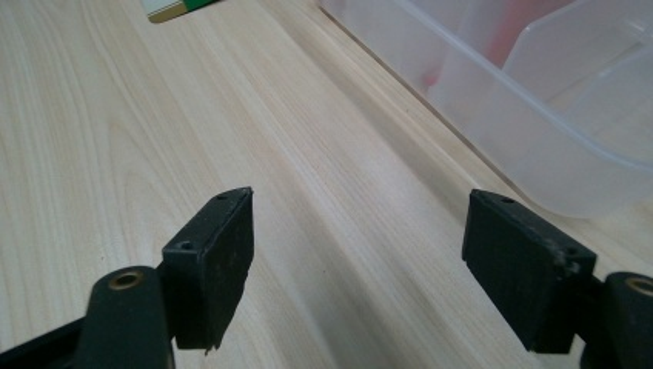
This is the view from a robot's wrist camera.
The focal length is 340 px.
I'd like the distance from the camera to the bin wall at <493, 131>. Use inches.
5.3 inches
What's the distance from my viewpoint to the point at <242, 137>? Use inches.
6.9 inches
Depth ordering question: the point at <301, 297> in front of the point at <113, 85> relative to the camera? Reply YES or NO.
YES
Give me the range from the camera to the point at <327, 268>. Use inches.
5.4 inches
